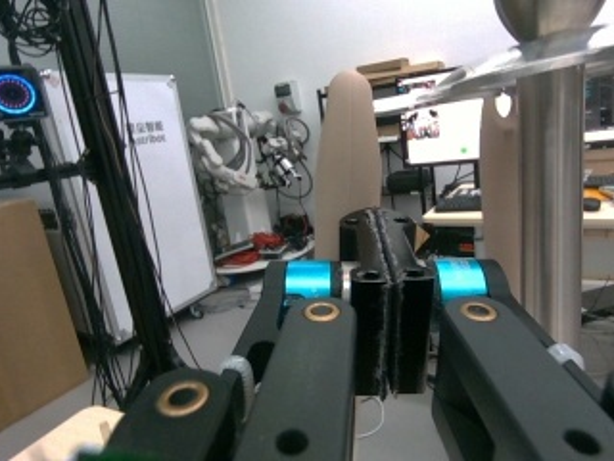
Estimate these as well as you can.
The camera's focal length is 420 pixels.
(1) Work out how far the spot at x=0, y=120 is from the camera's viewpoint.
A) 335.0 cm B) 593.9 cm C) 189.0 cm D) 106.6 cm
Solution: D
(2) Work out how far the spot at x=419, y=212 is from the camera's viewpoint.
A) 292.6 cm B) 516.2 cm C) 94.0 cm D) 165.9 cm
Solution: A
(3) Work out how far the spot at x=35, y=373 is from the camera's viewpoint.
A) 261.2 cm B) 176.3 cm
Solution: B
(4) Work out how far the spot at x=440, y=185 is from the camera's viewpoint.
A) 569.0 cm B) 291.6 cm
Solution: B
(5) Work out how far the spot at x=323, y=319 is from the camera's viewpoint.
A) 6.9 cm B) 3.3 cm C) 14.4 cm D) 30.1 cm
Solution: A
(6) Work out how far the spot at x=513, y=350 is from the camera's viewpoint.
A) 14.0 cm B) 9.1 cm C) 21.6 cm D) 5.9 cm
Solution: D
